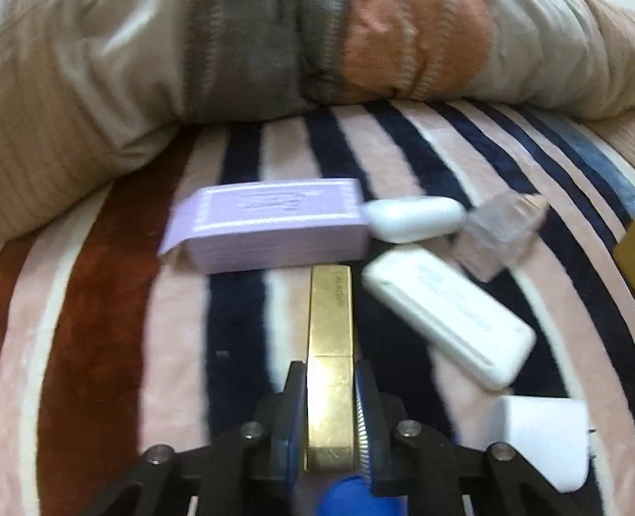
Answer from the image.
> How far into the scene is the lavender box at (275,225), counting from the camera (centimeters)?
Its depth is about 14.6 centimeters.
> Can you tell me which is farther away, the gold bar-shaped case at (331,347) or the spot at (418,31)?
The spot at (418,31) is the more distant one.
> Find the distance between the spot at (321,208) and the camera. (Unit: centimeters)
It's 15.1 centimeters away.
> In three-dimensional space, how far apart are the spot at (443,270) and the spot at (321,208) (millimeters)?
Roughly 66 millimeters.
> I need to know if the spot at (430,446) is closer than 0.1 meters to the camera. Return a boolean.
true
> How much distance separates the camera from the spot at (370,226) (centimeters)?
The camera is 15.5 centimeters from the spot at (370,226).
